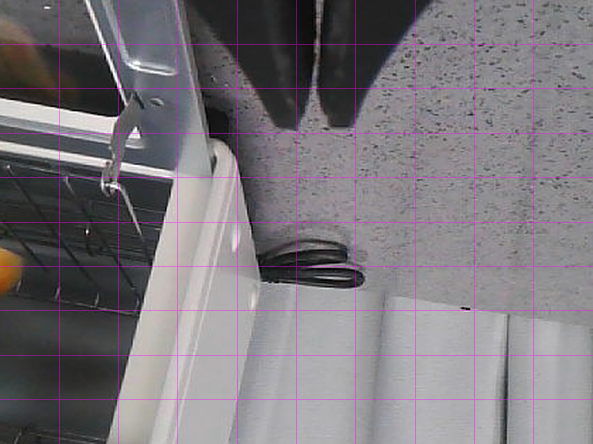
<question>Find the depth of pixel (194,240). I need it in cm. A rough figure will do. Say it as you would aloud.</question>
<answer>Thirty-one centimetres.</answer>
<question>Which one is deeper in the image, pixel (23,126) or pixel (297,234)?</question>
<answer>Pixel (297,234).</answer>
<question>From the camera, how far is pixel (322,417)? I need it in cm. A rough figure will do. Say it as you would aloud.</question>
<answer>Fifty-six centimetres.</answer>
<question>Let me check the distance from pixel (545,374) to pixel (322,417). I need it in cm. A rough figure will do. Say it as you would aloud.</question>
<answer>Nineteen centimetres.</answer>
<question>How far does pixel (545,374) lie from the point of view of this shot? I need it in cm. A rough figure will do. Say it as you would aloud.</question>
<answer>Fifty-six centimetres.</answer>
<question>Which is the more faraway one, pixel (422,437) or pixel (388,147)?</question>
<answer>Pixel (422,437).</answer>
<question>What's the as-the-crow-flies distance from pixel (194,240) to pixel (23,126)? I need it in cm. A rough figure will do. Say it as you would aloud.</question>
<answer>Nine centimetres.</answer>
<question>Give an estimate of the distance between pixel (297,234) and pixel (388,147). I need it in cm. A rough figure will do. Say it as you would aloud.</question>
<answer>Fifteen centimetres.</answer>
